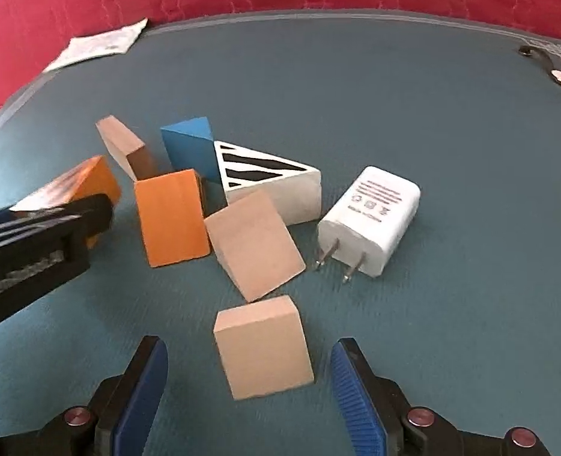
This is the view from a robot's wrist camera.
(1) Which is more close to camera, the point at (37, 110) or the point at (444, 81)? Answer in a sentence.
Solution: In this photo, of the point at (37, 110) and the point at (444, 81), the one closer to the camera is the point at (444, 81).
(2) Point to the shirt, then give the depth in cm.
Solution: I don't see the shirt anywhere in the frame.
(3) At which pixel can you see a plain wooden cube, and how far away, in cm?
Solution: (264, 355), 12.2 cm
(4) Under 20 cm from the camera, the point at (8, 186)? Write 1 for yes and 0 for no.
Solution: 0
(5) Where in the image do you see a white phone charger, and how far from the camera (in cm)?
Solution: (372, 220), 14.8 cm
